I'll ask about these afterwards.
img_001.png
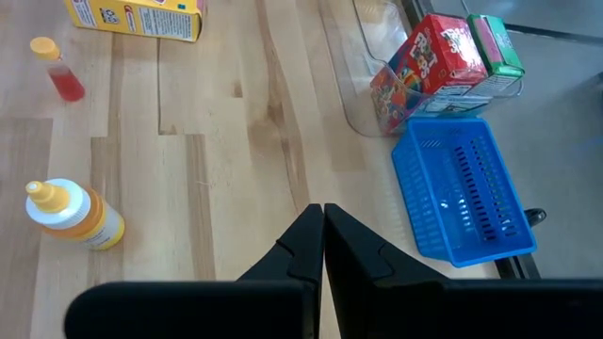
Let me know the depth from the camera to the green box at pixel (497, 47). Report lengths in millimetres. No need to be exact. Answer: 295 millimetres
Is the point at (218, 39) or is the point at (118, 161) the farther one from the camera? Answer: the point at (218, 39)
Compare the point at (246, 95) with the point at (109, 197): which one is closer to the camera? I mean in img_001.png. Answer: the point at (109, 197)
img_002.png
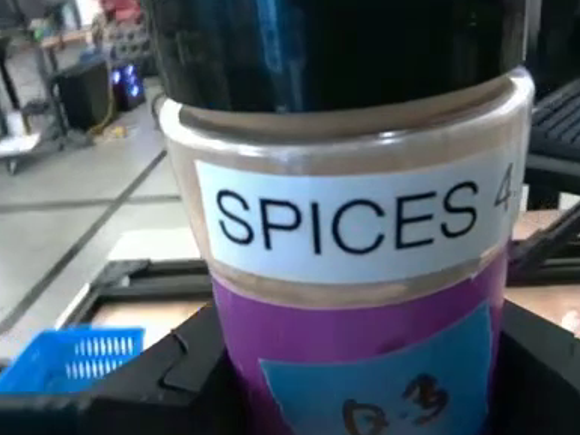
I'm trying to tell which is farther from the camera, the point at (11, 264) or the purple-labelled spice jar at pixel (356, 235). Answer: the point at (11, 264)
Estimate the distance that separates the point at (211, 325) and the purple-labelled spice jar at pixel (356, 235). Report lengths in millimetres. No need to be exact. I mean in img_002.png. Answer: 36 millimetres
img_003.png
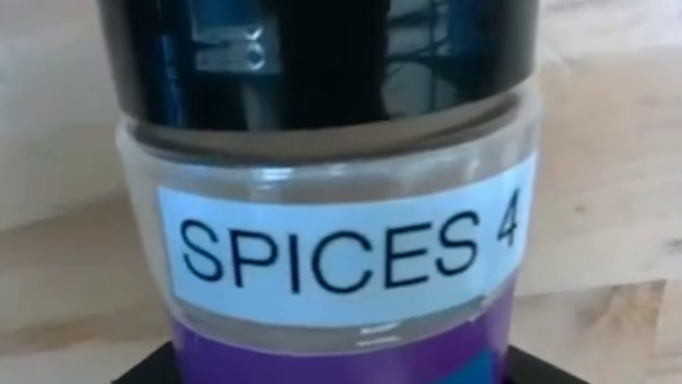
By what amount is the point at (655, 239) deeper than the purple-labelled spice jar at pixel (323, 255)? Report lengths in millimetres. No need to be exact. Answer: 50 millimetres
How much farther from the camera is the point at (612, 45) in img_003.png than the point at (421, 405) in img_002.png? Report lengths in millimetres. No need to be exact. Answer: 24 millimetres
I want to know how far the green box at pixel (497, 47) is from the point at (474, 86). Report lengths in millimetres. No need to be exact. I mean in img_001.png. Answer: 48 millimetres
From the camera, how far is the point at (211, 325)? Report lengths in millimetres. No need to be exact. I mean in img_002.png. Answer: 80 millimetres
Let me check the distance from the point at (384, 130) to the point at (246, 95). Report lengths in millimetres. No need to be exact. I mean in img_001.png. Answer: 172 millimetres
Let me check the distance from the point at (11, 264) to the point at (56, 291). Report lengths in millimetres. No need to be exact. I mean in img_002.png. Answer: 468 millimetres
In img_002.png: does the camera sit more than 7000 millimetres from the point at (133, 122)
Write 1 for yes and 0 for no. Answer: 0
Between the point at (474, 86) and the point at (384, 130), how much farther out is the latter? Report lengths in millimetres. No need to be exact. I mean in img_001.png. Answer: 90 millimetres
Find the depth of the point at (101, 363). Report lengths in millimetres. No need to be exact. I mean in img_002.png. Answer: 495 millimetres
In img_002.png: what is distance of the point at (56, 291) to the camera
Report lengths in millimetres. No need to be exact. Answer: 2277 millimetres
